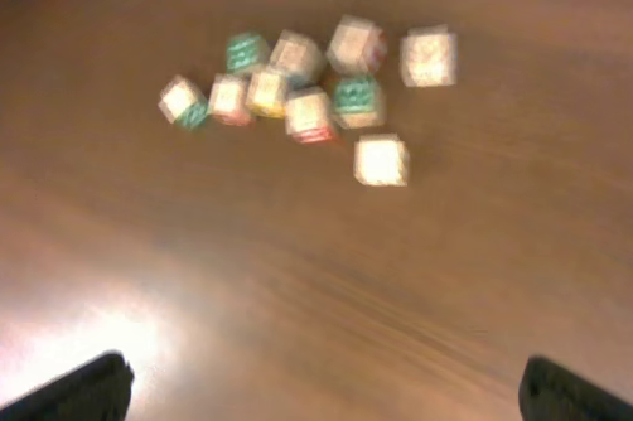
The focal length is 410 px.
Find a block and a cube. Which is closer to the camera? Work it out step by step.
Block: pixel (429, 43), depth ≈ 32.3 cm
Cube: pixel (182, 105), depth ≈ 40.0 cm
Compare the depths: 32.3 < 40.0
Answer: block
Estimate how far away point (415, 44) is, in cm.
32.7
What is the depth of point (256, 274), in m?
0.38
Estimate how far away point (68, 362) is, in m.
0.45
